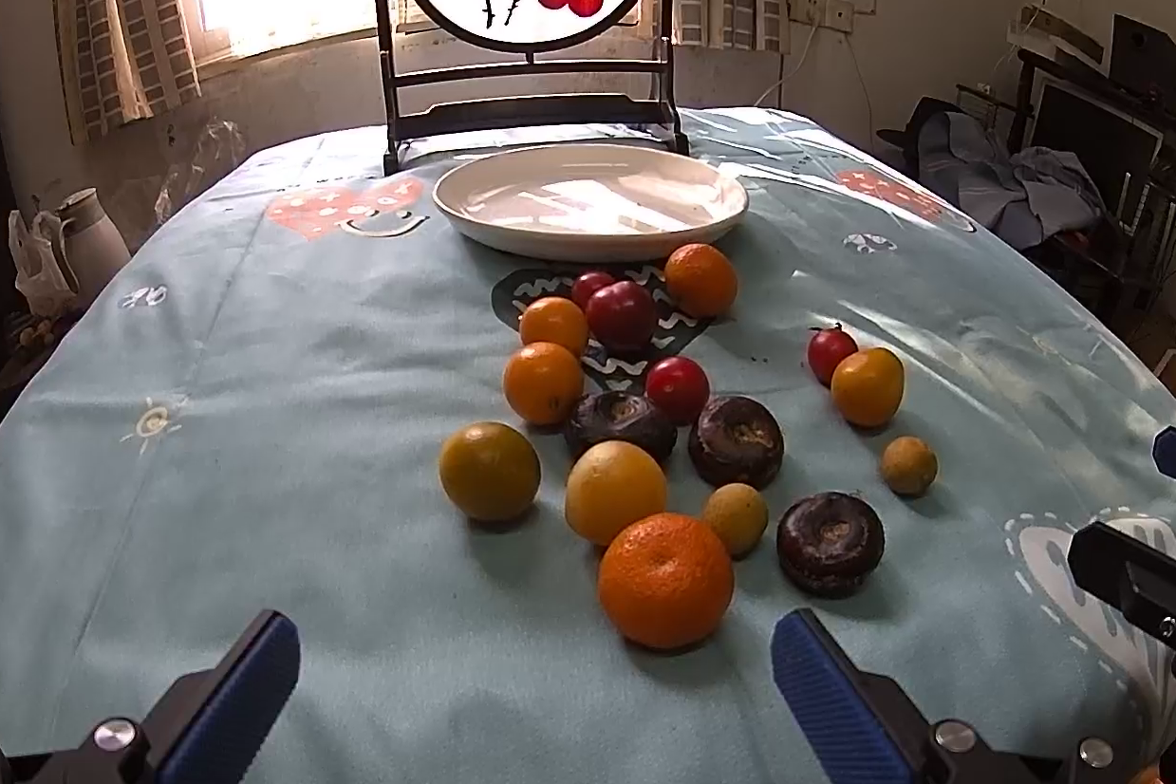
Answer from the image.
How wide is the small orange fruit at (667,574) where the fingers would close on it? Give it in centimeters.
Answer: Approximately 4.3 cm.
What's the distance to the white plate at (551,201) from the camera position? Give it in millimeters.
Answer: Approximately 478 mm.
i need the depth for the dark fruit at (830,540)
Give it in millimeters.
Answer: Approximately 193 mm.
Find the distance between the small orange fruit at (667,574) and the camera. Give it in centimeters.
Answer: Approximately 17.3 cm.
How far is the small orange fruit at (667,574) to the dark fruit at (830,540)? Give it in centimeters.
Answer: Approximately 7.1 cm.
